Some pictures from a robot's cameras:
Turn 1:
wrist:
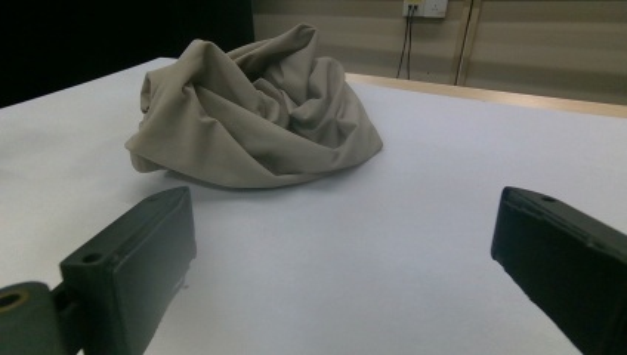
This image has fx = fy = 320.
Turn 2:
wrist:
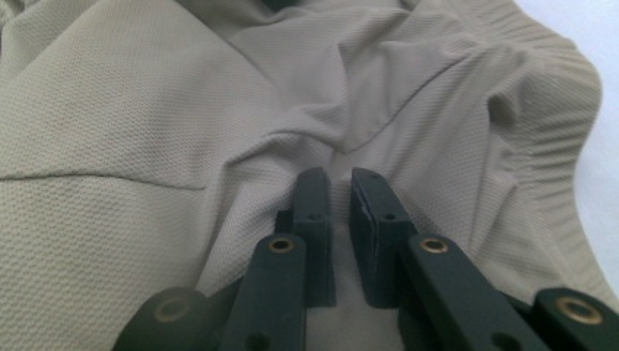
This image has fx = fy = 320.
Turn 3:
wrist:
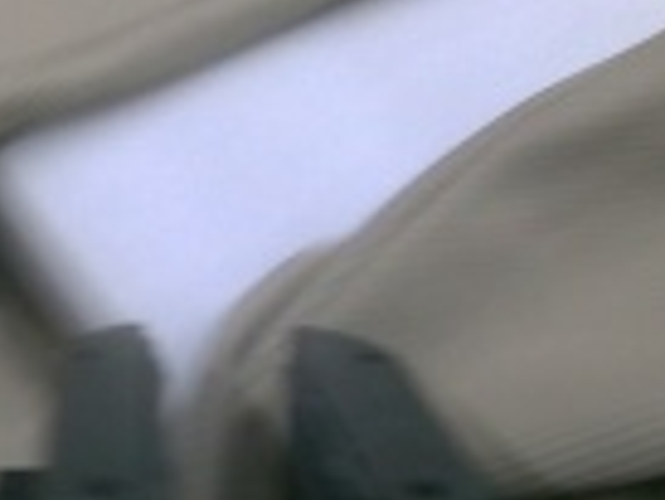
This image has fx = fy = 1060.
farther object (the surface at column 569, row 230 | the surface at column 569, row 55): the surface at column 569, row 55
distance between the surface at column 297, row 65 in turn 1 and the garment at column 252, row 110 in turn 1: 3 in
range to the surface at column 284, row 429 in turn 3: 4 in
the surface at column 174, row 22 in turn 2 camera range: 5 in
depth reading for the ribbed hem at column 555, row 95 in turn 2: 4 in
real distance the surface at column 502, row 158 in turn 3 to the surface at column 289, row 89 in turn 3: 2 in
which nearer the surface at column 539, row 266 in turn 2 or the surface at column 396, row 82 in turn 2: the surface at column 539, row 266 in turn 2
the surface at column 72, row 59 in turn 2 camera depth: 4 in
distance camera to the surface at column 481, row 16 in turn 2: 6 in
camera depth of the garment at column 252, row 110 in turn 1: 10 in
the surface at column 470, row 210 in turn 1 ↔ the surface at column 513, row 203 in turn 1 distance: 6 in
